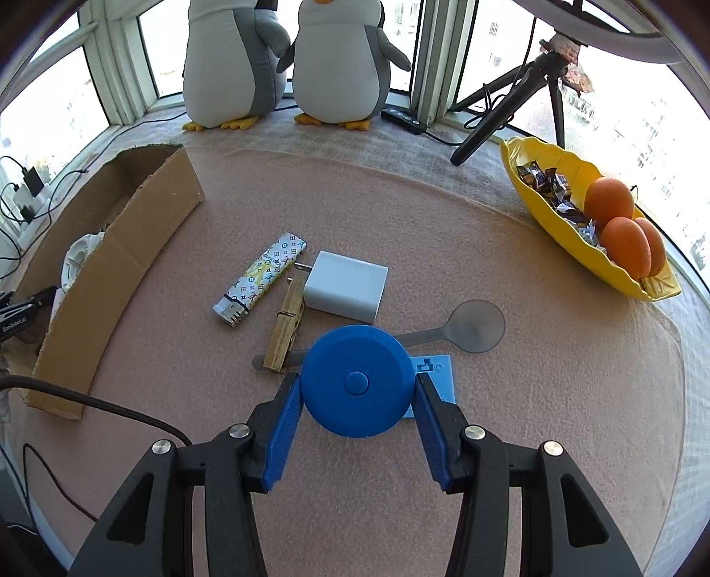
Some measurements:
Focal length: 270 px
i need the depth for the white charger at (346, 286) -> 16.5 cm
i need the depth for the round blue tape measure at (357, 382) -> 10.8 cm
i need the depth for the wooden clothespin at (286, 331) -> 16.1 cm
i need the depth for the yellow dish at (573, 249) -> 18.1 cm
